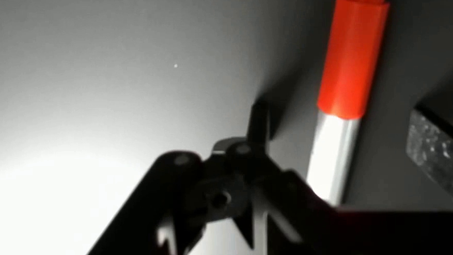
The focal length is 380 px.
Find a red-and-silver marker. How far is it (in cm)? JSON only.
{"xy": [360, 9], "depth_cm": 12.7}
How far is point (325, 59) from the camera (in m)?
0.144
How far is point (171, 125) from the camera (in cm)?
16.7
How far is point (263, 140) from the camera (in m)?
0.130
